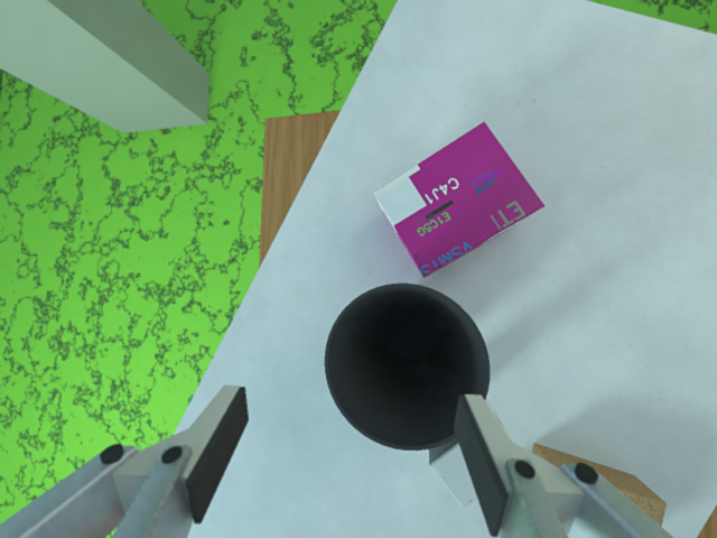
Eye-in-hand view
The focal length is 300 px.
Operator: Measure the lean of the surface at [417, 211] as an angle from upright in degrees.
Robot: 90
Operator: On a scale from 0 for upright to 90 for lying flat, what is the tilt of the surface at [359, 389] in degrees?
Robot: 6
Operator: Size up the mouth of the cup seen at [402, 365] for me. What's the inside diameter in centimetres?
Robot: 8.2
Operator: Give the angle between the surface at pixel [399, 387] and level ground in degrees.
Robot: 82
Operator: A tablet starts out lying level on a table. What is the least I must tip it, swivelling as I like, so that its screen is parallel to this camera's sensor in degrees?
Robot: 13
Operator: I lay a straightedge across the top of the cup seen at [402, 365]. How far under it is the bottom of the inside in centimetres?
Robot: 12.4
